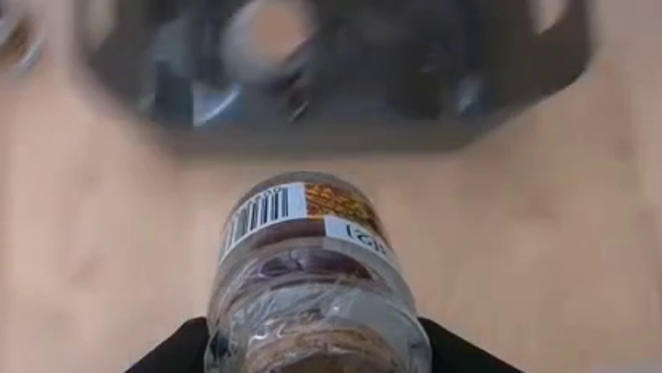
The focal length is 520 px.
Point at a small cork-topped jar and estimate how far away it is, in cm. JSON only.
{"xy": [319, 349], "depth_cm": 7.6}
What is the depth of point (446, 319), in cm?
25.7
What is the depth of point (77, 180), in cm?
27.0
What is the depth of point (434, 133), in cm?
27.1
